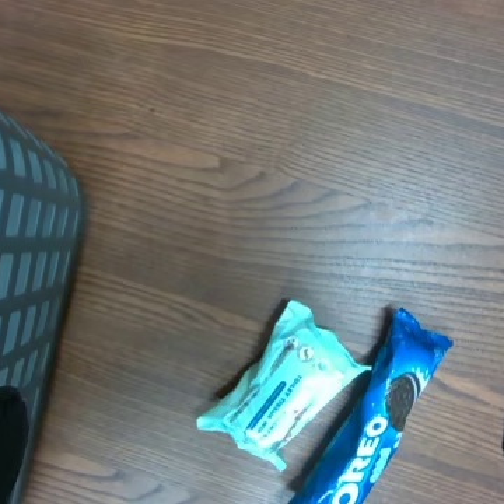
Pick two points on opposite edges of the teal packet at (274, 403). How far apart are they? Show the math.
Real size ≈ 11.6 cm
Opposite edges: (240, 448), (330, 332)
Size in pixels = sqrt((330 - 240)^2 + (448 - 332)^2) = 147 px
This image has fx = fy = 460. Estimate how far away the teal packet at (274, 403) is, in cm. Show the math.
Distance from the camera = focal length * real size / size in pixels = 460 * 11.6 / 147 = 36.3 cm
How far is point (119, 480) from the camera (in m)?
0.398
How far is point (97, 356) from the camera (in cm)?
39.7
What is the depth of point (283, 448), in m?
0.393
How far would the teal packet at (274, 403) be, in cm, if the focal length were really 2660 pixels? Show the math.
Distance from the camera = focal length * real size / size in pixels = 2660 * 11.6 / 147 = 209.9 cm
